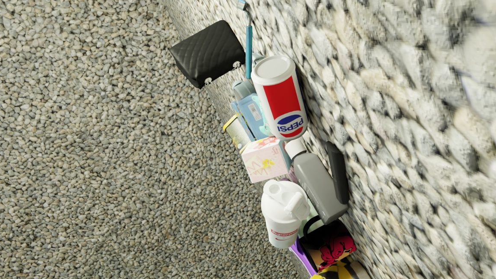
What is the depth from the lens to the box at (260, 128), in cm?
101.1
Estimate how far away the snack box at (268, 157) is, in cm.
94.3
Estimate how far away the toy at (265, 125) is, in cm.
92.1
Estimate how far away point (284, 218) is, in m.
0.80
